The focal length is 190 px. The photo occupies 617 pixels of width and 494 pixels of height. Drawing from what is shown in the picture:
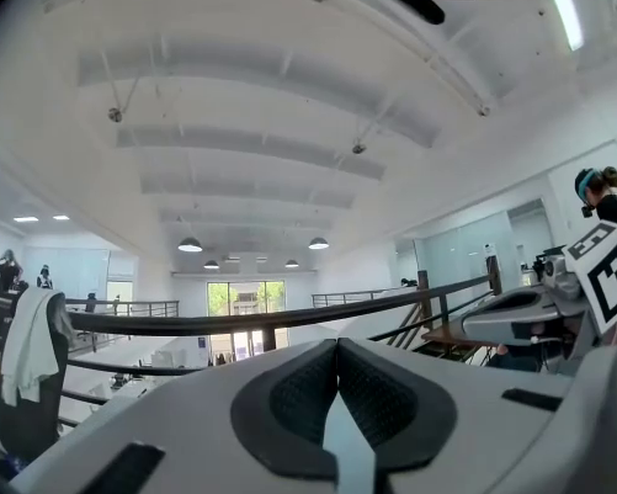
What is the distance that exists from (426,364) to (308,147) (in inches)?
154.46

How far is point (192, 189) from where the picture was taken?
391.2 centimetres

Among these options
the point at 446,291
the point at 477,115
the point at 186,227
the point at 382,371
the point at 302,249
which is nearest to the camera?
the point at 382,371

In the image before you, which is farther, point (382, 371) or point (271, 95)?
point (271, 95)

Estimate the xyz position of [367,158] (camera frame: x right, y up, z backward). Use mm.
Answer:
(1240, 1946, -3668)

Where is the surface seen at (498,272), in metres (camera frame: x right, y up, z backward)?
(2.725, -0.371, -1.853)

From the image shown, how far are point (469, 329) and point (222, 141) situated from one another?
3.934 metres

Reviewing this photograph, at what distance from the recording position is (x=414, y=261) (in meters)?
4.835

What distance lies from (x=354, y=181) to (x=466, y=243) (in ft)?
10.772

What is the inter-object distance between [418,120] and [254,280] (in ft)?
19.753

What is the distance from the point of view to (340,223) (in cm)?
599.3

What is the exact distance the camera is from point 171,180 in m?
3.637

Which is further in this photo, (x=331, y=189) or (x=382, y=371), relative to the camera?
(x=331, y=189)

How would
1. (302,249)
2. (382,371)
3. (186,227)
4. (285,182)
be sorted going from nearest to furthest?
(382,371) < (285,182) < (186,227) < (302,249)

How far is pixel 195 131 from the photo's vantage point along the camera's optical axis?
2.708 metres

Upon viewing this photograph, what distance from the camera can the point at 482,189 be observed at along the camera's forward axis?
7.094 feet

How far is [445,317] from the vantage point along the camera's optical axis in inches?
49.35

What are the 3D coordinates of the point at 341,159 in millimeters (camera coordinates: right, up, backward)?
(670, 1870, -3688)

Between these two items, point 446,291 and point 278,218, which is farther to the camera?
point 278,218

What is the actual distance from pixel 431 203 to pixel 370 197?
1.882 m

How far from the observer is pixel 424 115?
2.365 metres

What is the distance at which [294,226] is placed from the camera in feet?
18.967

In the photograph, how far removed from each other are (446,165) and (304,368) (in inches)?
158.58
